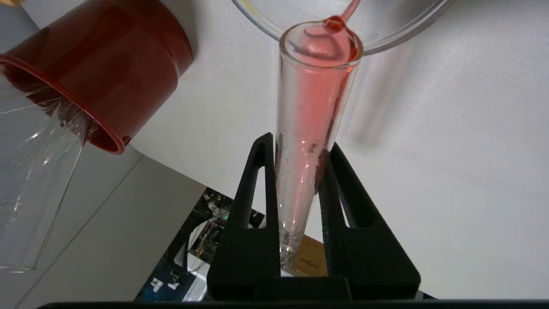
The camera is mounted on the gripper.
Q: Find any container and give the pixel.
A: (398, 36)
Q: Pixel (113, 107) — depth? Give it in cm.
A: 16.1
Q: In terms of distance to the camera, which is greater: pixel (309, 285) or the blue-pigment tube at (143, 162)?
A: not in the image
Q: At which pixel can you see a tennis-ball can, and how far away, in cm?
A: not in the image
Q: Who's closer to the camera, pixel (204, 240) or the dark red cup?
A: dark red cup
